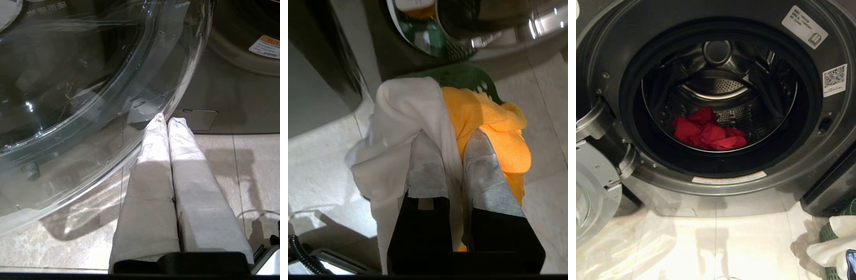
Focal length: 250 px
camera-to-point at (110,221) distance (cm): 67.9
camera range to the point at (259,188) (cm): 71.8
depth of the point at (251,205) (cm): 69.8
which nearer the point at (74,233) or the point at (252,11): point at (252,11)
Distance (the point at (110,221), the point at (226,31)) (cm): 52.5
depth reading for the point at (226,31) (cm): 47.0
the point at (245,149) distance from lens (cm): 76.9
